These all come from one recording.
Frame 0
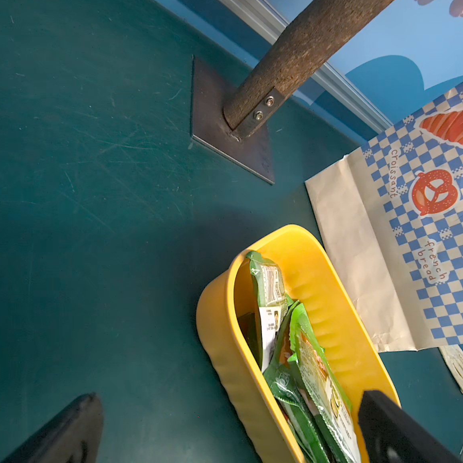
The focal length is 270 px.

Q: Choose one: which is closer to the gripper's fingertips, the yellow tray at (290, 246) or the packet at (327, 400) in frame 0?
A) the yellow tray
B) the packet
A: B
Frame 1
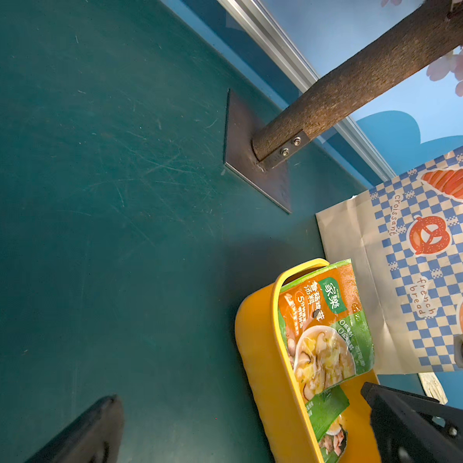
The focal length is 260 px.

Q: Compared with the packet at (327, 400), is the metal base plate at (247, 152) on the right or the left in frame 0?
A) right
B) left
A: B
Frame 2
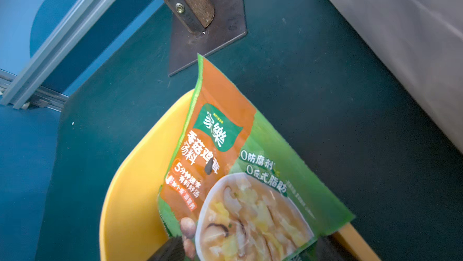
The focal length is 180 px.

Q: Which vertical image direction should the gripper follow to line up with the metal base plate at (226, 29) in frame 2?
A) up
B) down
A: A
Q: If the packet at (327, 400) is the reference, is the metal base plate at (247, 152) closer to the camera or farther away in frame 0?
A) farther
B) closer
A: A
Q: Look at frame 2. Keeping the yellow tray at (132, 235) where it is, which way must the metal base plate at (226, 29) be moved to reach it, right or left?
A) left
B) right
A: A
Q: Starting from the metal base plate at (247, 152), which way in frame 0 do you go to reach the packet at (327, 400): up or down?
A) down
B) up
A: A
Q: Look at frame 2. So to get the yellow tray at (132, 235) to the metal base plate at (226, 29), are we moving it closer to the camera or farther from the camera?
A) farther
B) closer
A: A
